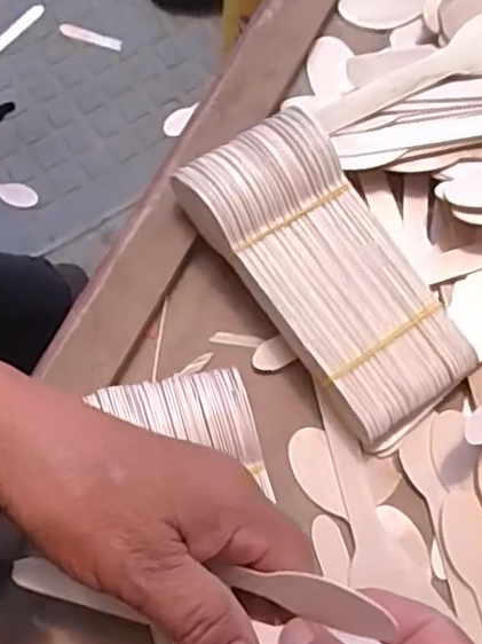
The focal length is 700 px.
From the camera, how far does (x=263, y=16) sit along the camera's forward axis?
41.1cm

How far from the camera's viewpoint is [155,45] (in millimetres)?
943

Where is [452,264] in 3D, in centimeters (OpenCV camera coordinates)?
(10.8, -2.7, 37.5)

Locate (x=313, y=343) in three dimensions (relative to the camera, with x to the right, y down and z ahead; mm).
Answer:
(34, 11, 335)

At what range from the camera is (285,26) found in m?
0.410

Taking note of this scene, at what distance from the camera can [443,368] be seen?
0.340 metres

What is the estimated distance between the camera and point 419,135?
38.9 centimetres

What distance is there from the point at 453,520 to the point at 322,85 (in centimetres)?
24.0

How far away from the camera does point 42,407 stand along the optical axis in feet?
0.703

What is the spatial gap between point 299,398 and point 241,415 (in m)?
0.043

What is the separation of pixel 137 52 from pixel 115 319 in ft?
2.264

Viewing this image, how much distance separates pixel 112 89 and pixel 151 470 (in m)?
0.796

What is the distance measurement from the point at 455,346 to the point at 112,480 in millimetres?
203

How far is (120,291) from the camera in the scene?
0.348 meters

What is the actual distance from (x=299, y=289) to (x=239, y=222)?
0.139ft

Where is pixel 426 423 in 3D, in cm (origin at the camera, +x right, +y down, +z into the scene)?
(9.1, 5.2, 35.0)

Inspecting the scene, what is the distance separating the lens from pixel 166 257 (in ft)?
1.175

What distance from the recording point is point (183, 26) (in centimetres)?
94.9
